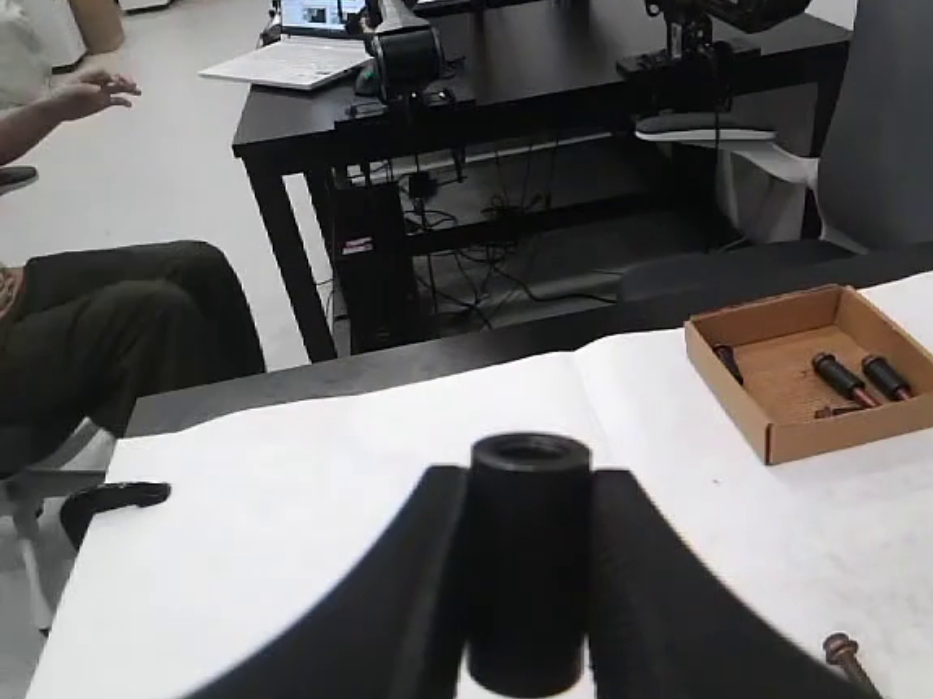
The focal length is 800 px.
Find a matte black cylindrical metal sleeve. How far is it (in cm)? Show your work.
Pixel: (529, 597)
Opposite edges: (522, 698), (529, 434)
Size in pixels = √((529 - 522)² + (698 - 434)²) = 264 px
Actual size ≈ 3.5 cm
Depth = focal length · actual size / size in pixels = 800 · 3.5 / 264 = 10.6 cm
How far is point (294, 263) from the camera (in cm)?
151.8
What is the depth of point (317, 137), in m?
1.403
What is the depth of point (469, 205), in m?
2.698
